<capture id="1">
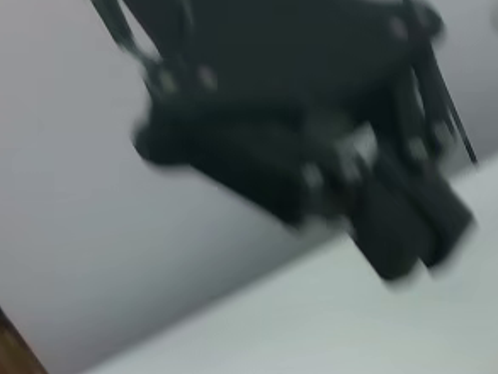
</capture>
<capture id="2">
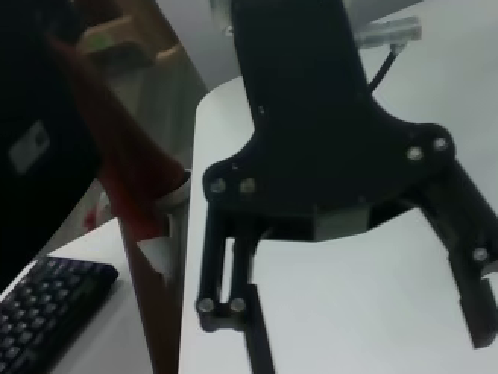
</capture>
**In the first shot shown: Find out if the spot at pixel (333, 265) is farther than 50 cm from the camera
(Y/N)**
Y.

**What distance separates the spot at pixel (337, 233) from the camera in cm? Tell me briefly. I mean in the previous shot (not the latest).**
Close to 79.8 cm.

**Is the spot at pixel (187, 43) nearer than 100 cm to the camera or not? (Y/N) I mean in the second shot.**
Y.

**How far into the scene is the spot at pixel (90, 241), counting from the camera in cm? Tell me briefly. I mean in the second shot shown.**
Roughly 106.0 cm from the viewpoint.

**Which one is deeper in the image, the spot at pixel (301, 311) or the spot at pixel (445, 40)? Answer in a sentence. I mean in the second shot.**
My answer is the spot at pixel (445, 40).

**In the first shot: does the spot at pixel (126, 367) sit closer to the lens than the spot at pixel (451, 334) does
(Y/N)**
N.

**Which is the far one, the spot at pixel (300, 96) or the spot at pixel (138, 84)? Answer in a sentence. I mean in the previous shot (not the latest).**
The spot at pixel (138, 84) is the more distant one.

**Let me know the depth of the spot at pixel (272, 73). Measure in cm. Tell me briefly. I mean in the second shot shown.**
Approximately 35.0 cm.

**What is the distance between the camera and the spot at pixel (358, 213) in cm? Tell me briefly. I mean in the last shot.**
Depth: 33.2 cm.

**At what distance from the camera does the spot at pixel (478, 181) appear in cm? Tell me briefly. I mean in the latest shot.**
Close to 53.2 cm.

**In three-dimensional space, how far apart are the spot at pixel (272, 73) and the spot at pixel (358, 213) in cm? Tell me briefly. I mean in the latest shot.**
Best guess: 6.4 cm.

